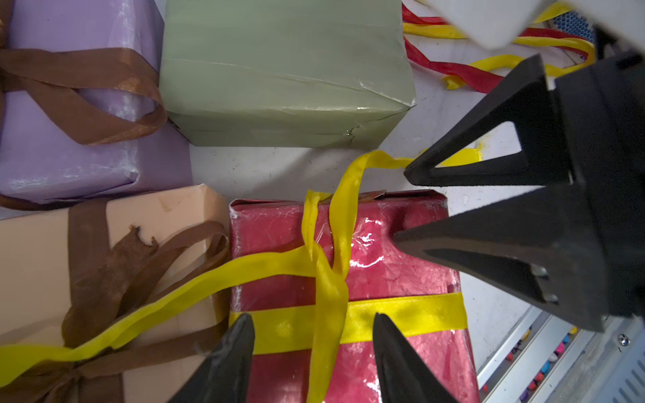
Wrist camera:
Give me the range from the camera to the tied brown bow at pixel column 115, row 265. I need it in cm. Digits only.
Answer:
12.2
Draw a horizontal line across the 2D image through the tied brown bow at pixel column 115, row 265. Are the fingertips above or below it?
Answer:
Below.
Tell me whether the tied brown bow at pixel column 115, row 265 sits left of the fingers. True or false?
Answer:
True.
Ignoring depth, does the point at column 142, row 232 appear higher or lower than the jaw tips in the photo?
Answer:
Higher.
